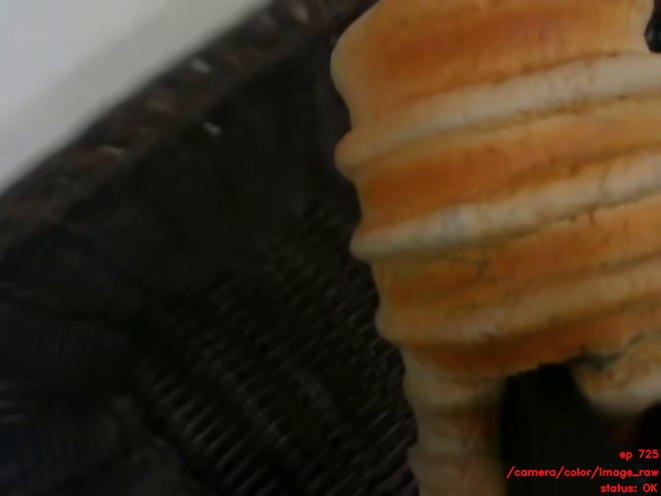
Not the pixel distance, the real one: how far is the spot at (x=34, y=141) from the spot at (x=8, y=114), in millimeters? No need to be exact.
15 mm
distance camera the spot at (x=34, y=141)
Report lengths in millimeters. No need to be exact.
260 mm
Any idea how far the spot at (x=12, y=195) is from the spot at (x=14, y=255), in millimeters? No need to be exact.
24 mm
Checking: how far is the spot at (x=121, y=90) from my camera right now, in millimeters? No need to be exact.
266 mm
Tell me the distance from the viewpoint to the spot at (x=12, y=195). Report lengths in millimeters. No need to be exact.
255 mm
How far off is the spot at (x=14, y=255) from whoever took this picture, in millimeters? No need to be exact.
253 mm
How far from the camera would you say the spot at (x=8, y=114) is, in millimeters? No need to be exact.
260 mm
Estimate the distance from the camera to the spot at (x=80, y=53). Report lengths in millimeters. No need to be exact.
265 mm
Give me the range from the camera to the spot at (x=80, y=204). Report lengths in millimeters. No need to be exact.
259 mm
